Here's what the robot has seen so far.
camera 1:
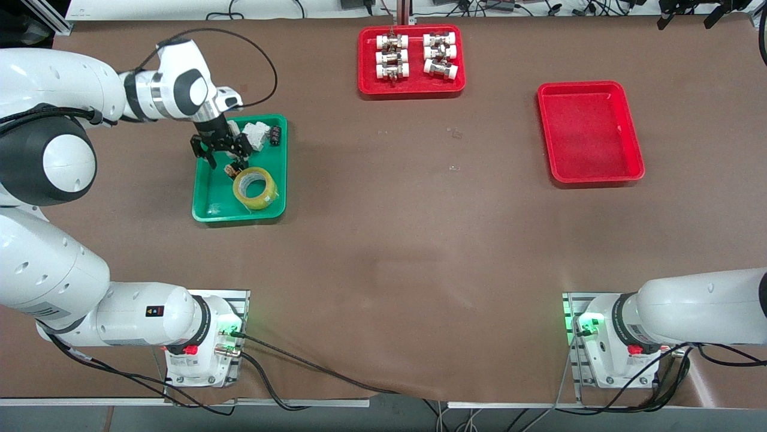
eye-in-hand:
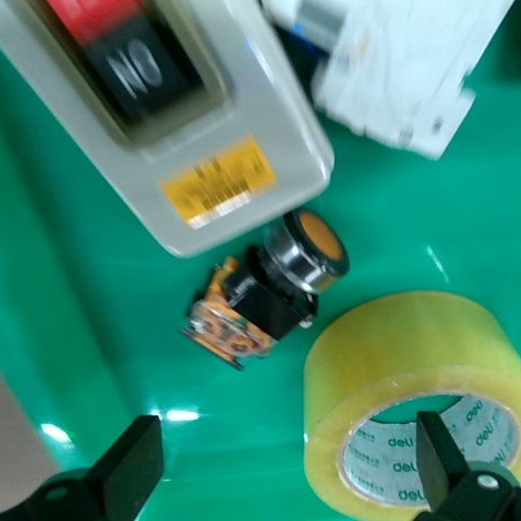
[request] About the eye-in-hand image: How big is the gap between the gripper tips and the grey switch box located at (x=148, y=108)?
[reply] Around 12.0 centimetres, I'd say.
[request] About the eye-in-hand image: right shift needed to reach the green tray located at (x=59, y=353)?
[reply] no
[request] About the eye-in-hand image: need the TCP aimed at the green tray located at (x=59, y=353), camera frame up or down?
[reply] Head up to aim at the green tray located at (x=59, y=353).
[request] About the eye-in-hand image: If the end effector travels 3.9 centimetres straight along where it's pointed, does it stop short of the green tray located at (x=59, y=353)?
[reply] no
